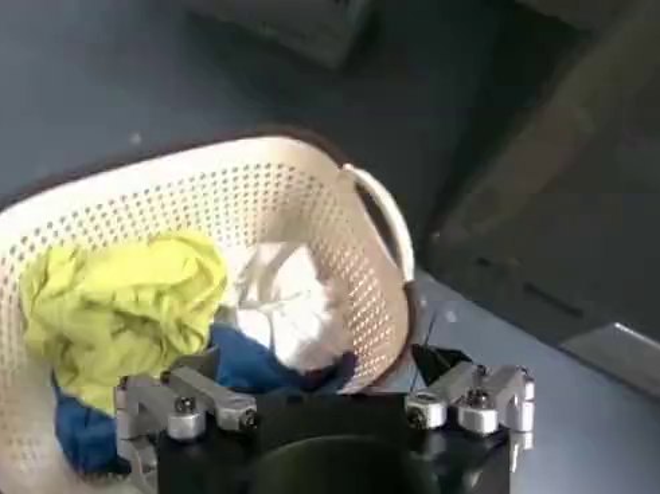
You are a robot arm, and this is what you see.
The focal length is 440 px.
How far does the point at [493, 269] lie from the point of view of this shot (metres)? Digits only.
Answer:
0.589
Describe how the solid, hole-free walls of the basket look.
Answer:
The basket's walls aren't solid; they are covered in small holes.
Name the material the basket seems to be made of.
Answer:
Plastic, by the look of it.
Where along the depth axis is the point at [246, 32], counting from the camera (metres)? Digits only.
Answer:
0.884
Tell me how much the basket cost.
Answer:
I can't tell the basket's price from the photo.
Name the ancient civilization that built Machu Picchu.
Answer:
The Inca.
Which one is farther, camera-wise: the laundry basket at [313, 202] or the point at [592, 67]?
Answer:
laundry basket at [313, 202]
